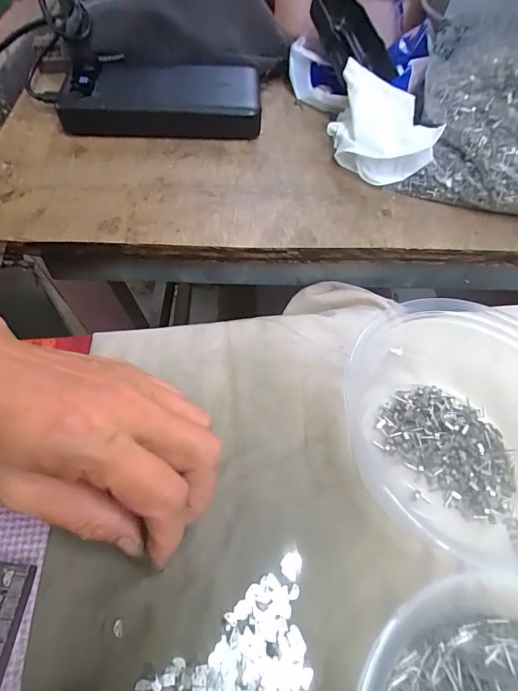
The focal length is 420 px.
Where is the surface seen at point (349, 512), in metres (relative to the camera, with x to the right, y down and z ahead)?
(0.046, 0.085, 0.213)

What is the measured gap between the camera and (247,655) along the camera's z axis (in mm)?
179

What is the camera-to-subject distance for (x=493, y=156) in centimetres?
27.5

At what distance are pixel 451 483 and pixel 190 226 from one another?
224 mm

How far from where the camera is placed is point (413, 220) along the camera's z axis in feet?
0.977

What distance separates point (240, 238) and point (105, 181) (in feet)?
0.379

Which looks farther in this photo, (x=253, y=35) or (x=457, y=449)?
(x=253, y=35)

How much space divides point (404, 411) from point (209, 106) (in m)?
0.269

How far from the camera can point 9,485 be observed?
0.158 meters

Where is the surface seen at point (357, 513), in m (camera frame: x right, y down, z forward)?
(0.050, 0.085, 0.213)

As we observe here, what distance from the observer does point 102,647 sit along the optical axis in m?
0.181

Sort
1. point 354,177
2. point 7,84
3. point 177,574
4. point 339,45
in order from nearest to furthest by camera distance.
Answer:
point 177,574, point 354,177, point 339,45, point 7,84

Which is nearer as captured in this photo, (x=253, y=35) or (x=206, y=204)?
(x=206, y=204)

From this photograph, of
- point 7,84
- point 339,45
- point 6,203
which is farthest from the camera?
point 7,84

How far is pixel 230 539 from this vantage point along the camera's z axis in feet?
0.668

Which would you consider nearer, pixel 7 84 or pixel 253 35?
pixel 253 35

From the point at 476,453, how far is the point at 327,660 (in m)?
0.131

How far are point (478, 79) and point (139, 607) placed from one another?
37.3 cm

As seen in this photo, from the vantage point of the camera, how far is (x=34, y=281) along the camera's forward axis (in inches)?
11.92

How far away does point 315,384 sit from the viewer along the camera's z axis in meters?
0.256

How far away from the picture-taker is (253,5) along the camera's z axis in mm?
369

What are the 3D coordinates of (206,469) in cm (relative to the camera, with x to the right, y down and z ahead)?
(-2.1, 5.1, 17.3)

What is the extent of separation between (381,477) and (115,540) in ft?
0.448
